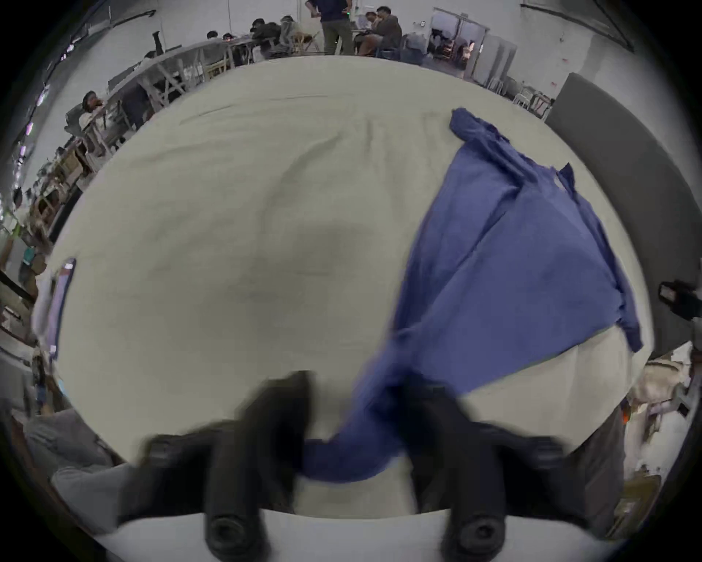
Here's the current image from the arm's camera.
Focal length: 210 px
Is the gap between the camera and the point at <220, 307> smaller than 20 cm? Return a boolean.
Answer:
True
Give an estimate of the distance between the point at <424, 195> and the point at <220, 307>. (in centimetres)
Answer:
About 19.8 cm.
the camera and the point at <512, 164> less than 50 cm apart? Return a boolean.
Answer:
True
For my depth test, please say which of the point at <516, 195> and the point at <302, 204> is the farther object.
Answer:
I think the point at <516, 195>.
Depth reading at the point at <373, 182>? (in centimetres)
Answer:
Approximately 18.3 cm.
